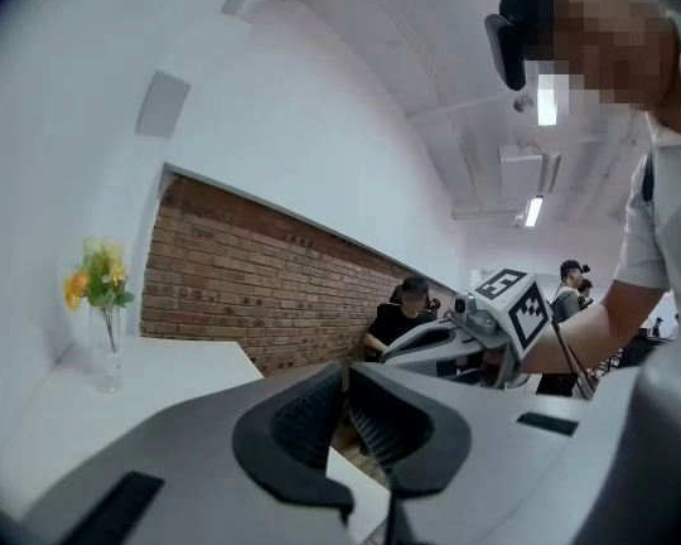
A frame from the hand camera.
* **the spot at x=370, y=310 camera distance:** 1.76 meters
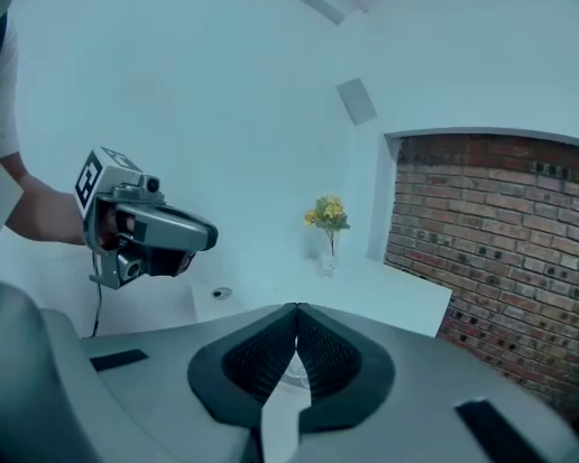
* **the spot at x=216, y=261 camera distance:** 0.58 meters
